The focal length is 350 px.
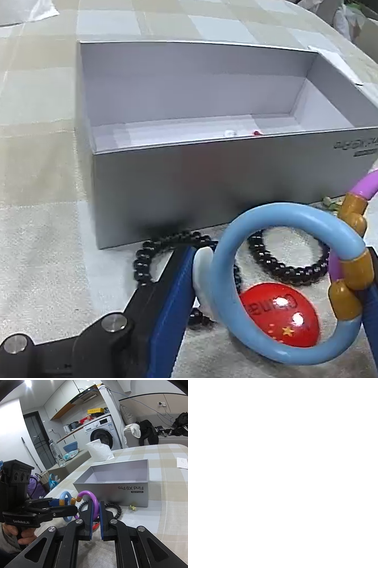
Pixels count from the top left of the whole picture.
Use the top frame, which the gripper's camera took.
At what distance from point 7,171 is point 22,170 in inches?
0.41

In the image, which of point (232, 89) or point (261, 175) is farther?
point (232, 89)

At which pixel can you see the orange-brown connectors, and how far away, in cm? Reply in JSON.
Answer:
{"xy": [353, 276], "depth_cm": 8.7}

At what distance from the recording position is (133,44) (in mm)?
197

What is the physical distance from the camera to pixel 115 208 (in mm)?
154

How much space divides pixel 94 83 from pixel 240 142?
0.11m

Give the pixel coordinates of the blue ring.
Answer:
[273,237]

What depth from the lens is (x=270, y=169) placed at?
6.83 inches

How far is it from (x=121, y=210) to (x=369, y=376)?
0.475ft

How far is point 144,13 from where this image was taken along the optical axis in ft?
1.29

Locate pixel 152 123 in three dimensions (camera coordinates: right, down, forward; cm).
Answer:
(-2.6, -4.6, 24.6)

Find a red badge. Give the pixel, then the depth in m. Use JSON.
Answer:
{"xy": [279, 316], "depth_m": 0.153}

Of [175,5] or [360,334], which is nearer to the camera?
[360,334]

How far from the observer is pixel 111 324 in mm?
81

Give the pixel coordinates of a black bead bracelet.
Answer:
(290,259)

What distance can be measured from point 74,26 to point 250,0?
1.073 feet

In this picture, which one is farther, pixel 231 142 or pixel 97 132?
pixel 97 132

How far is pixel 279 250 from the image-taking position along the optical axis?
0.19 m

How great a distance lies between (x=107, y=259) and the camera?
0.17 meters

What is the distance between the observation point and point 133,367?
0.07 meters

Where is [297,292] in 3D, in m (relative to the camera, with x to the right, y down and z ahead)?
(0.055, 0.055, 0.173)

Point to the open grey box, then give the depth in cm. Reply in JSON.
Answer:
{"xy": [228, 169], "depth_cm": 16.1}
